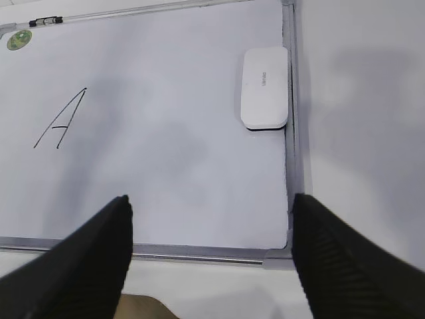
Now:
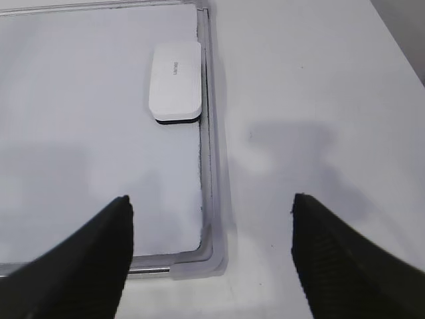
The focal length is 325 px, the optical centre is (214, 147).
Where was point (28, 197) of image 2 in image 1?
[149, 192]
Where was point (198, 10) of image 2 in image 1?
[283, 6]
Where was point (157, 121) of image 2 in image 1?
[247, 128]
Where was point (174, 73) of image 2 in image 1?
[263, 84]
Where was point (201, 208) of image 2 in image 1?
[287, 212]
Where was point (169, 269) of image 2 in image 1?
[262, 262]
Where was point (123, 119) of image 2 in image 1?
[217, 124]
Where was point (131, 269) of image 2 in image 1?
[232, 259]
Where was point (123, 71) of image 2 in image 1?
[215, 76]
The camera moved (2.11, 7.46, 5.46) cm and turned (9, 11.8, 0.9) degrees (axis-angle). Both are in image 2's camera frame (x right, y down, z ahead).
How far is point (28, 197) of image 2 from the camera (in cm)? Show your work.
Same point in image 1: (149, 192)
Lens distortion: small
With the camera's turn undone = (149, 192) rotated by (-9, -11.8, -0.9) degrees = (72, 252)
Shift in y = 252 − 197 = 55 px
Pixels from centre = 252 − 147 = 105 px
Depth = (focal length × move down − pixels from centre × move ahead) / shift = (325 × 7.46 − 105 × 5.46) / 55 = (2424.5 − 573.3) / 55 = 1851.2 / 55 = 33.7 cm
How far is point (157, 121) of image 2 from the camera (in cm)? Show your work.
Same point in image 1: (247, 128)
Lens distortion: small
With the camera's turn undone = (247, 128) rotated by (-9, -11.8, -0.9) degrees = (180, 179)
Shift in y = 179 − 121 = 58 px
Pixels from centre = 179 − 147 = 32 px
Depth = (focal length × move down − pixels from centre × move ahead) / shift = (325 × 7.46 − 32 × 5.46) / 58 = (2424.5 − 174.72) / 58 = 2249.78 / 58 = 38.8 cm
